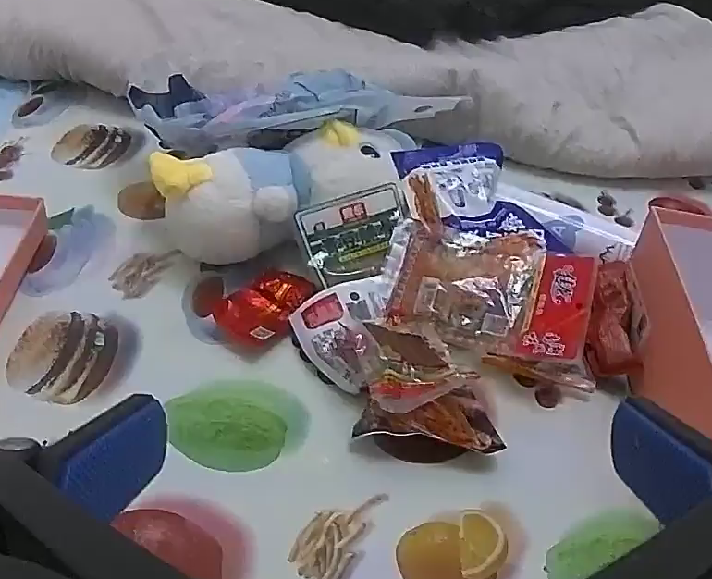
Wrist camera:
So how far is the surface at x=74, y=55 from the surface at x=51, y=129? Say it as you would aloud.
one hundred four millimetres

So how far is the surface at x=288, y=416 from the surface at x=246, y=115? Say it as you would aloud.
two hundred seventy-six millimetres

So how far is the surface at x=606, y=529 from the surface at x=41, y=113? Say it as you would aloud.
seven hundred fifty-six millimetres

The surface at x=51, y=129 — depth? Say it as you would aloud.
seven hundred forty-eight millimetres

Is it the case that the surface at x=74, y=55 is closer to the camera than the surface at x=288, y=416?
no

